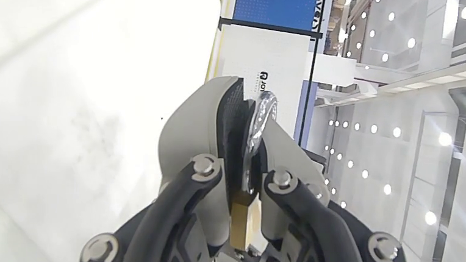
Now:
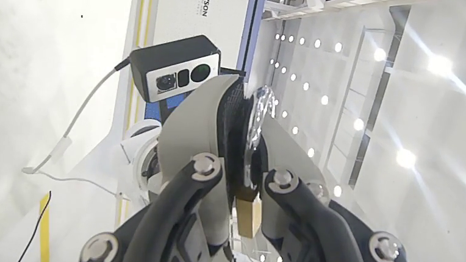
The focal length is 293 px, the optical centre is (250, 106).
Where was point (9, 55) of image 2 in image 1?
[108, 155]
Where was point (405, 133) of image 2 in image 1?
out of view
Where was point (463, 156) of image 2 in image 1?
out of view
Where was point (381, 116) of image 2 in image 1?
[457, 208]
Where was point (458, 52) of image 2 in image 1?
out of view
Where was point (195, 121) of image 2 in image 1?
moved
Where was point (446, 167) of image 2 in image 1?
out of view
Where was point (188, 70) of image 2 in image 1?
hidden
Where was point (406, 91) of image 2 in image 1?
out of view
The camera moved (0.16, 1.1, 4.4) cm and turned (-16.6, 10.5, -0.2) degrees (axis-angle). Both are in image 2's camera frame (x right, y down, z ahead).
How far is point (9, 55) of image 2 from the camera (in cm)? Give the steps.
Match in image 1: (108, 155)
Lens distortion: too large to triangulate
Depth ~ 29.4 cm
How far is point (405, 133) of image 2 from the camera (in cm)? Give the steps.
Match in image 1: out of view, so can't triangulate
Depth ~ 440.5 cm
